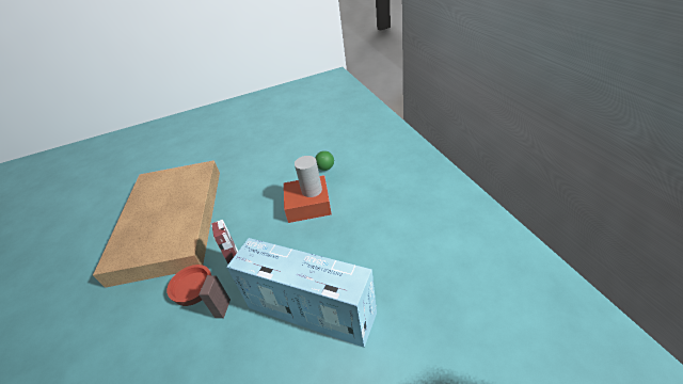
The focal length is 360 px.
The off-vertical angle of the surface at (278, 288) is 0°.
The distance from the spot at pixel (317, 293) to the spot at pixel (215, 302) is 16.6 cm.
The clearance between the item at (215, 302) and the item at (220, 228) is 4.1 cm.
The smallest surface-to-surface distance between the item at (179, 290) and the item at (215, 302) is 2.5 cm.
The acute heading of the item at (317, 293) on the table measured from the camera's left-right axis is 22°.
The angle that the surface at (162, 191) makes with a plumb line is 90°.
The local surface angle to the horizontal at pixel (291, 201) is 0°.
